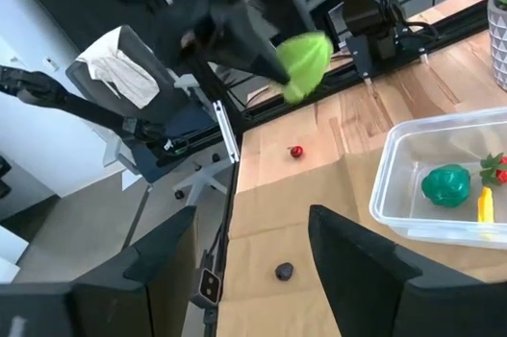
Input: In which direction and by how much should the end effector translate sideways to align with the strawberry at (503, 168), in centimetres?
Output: 30.7 right
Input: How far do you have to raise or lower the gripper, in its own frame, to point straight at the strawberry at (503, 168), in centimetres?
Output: 7.3 down
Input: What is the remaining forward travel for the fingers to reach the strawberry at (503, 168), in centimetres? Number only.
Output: 23.8
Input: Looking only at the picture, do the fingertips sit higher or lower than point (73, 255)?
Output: higher
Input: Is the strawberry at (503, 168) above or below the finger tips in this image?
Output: above
